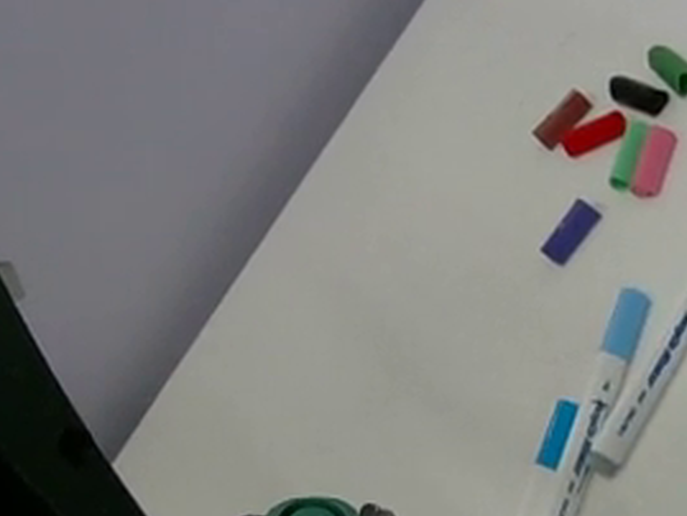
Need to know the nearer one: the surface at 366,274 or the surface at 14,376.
surface at 14,376
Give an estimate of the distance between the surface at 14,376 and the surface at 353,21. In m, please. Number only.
0.557
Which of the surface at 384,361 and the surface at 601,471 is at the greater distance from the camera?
surface at 384,361
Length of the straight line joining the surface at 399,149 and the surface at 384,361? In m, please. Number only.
0.151
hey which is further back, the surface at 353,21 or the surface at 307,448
surface at 353,21
